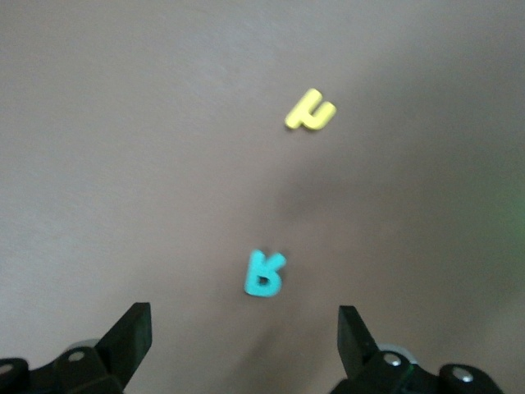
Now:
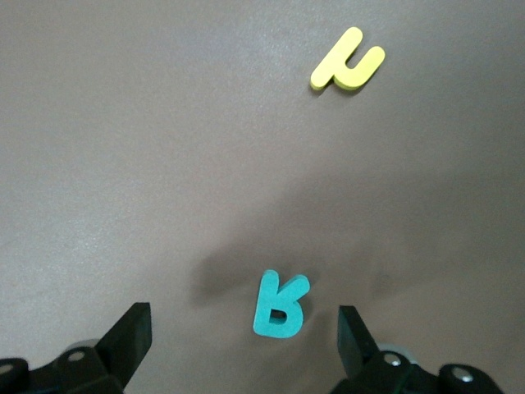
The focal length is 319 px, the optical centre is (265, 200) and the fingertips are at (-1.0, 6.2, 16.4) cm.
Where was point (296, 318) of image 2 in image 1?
[277, 282]
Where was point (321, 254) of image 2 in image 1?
[295, 238]
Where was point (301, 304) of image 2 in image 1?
[280, 272]
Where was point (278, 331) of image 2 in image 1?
[263, 291]
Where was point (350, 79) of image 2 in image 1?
[313, 123]
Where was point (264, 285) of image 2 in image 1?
[252, 260]
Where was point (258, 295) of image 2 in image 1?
[247, 267]
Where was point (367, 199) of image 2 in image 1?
[326, 201]
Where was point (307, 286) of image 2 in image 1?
[284, 260]
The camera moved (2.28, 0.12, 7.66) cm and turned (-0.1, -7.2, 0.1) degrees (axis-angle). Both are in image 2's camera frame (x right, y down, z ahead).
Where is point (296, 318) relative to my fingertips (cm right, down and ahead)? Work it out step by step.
In image 1: (277, 282)
Lens distortion: small
Corrected for the turn = (277, 282) rotated by (0.1, 7.2, -0.1) degrees = (318, 282)
Parallax in y = 282 - 318 = -36 px
Pixels from centre = 282 - 200 = 82 px
Depth = (focal length * move down - pixels from centre * move ahead) / parallax = (319 * 0.12 - 82 * 7.66) / (-36) = (38.28 - 628.12) / (-36) = -589.84 / (-36) = 16.4 cm
Right of the camera = (x - centre x) * depth / focal length = (296 - 265) * 16.4 / 319 = 1.6 cm
Down from the camera = (y - centre y) * depth / focal length = (318 - 200) * 16.4 / 319 = 6.1 cm
Offset = (right, down, depth) - fingertips = (1.6, 6.1, 16.4) - (-1.0, 6.2, 16.4) = (2.6, -0.1, 0.0) cm
Between the fingers? maybe
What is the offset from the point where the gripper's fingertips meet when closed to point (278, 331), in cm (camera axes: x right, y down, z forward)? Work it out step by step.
In image 1: (263, 291)
Lens distortion: small
Corrected for the turn = (263, 291) rotated by (0.1, 7.2, -0.1) degrees = (303, 291)
Parallax in y = 291 - 331 = -40 px
Pixels from centre = 291 - 200 = 91 px
Depth = (focal length * move down - pixels from centre * move ahead) / parallax = (319 * 0.12 - 91 * 7.66) / (-40) = (38.28 - 697.06) / (-40) = -658.78 / (-40) = 16.5 cm
Right of the camera = (x - centre x) * depth / focal length = (278 - 265) * 16.5 / 319 = 0.7 cm
Down from the camera = (y - centre y) * depth / focal length = (331 - 200) * 16.5 / 319 = 6.8 cm
Offset = (right, down, depth) - fingertips = (0.7, 6.8, 16.5) - (-1.0, 6.2, 16.4) = (1.7, 0.6, 0.1) cm
Between the fingers? yes
